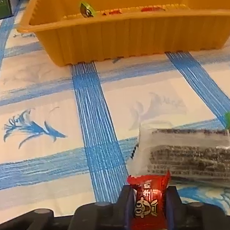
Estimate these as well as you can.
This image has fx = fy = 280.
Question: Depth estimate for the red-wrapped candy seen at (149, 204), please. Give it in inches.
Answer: 6 in

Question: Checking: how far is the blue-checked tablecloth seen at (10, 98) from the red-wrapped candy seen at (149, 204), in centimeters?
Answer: 21 cm

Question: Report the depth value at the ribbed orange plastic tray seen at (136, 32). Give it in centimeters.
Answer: 30 cm

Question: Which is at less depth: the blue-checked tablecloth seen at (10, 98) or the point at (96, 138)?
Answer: the point at (96, 138)

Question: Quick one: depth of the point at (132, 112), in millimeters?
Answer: 253 mm

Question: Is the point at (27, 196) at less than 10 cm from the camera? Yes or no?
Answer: no

